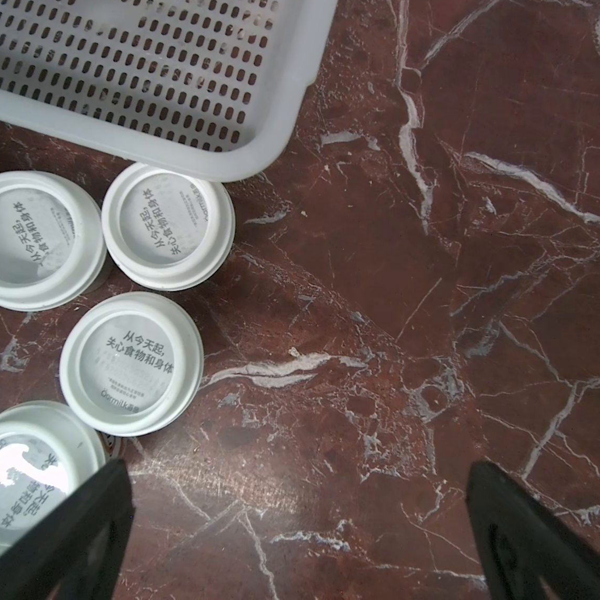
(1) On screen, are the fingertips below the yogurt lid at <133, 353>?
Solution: Yes.
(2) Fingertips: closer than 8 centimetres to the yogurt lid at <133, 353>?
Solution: No.
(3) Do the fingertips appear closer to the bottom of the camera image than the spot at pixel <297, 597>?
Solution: No.
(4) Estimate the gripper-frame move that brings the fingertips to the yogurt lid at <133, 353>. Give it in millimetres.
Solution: 91 millimetres left, 33 millimetres down, 93 millimetres forward.
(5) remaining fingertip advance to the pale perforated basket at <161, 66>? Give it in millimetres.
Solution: 257 millimetres.
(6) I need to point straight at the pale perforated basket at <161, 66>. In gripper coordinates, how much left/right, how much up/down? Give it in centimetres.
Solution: 11.1 centimetres left, 10.3 centimetres up.
